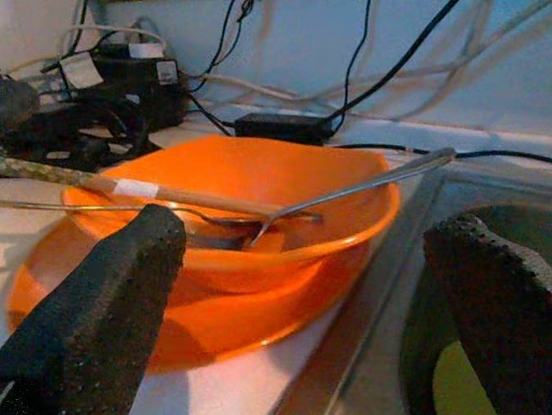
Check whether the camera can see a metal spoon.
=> yes
